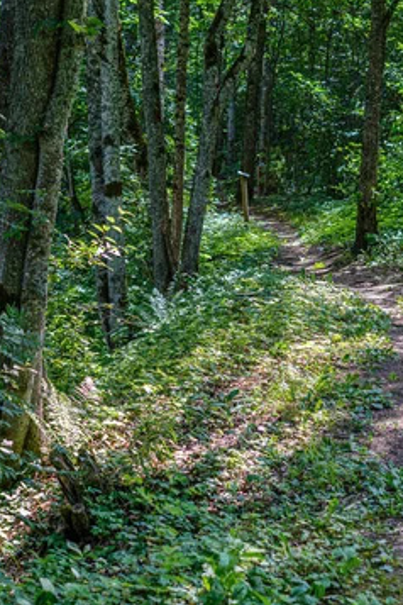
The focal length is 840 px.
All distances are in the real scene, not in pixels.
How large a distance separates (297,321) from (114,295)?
8.12 ft

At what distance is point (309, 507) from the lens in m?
5.97

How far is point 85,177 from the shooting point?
1686cm

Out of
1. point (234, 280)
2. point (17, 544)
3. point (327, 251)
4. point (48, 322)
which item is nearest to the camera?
point (17, 544)

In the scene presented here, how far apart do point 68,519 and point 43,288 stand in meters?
1.61

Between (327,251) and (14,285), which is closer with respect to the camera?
(14,285)

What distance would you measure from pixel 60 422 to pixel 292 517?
1831 millimetres

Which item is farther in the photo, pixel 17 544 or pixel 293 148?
pixel 293 148

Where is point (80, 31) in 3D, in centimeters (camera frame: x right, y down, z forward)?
(-79, -177, 552)

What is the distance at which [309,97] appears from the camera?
31869 mm

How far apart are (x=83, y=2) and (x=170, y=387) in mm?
3663

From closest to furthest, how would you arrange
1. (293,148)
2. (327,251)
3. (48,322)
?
1. (48,322)
2. (327,251)
3. (293,148)

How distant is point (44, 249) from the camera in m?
5.97

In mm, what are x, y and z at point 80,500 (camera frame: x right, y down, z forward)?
(-795, 1306, 5607)

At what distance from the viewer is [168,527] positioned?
17.4ft

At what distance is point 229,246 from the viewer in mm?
18282

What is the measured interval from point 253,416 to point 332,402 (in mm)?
857

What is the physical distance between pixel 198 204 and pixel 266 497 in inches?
308

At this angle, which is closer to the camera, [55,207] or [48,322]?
[55,207]

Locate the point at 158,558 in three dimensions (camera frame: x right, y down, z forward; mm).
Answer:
(-243, 1451, 4805)

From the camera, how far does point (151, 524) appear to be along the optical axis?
5526 millimetres

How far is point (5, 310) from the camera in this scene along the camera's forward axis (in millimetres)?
5887

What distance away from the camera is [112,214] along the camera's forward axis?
1081 cm
